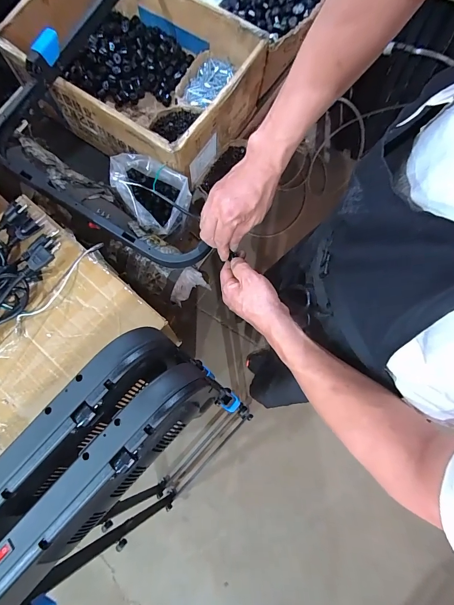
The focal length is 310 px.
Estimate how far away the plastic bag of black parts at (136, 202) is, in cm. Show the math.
Opposite edges: (149, 156), (149, 230)
Physical size ≈ 16.1 cm
Apparent size = 230 − 156 = 74 px
Distance from the camera = focal length × physical size / apparent size = 310 × 16.1 / 74 = 67.4 cm
